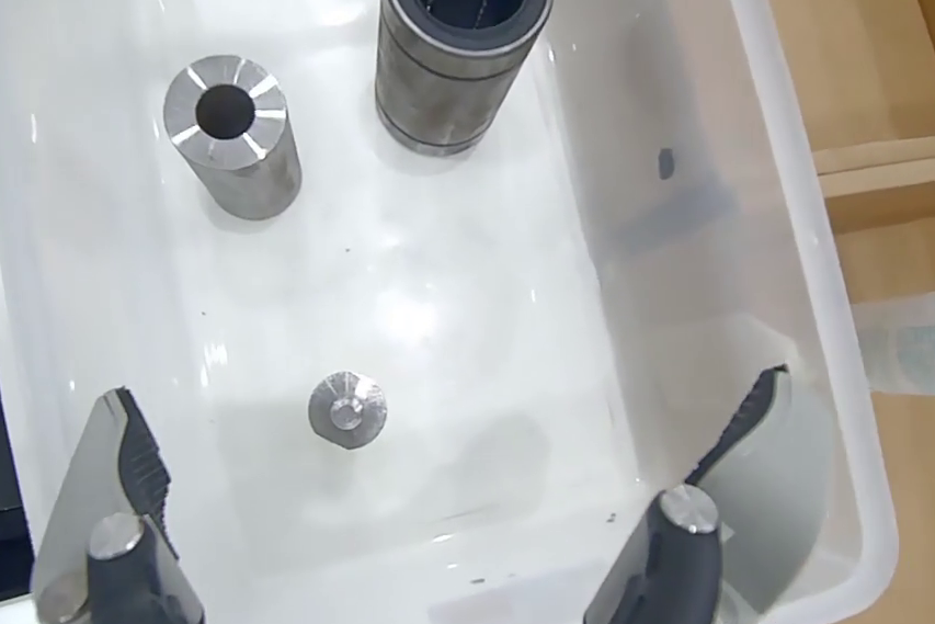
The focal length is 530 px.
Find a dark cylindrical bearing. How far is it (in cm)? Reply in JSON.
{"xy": [457, 49], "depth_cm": 14.8}
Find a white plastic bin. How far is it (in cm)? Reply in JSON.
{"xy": [759, 72], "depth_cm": 12.9}
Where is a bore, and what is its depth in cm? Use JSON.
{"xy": [234, 127], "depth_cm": 17.2}
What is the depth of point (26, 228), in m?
0.131
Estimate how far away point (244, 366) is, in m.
0.207
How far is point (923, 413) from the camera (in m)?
0.232
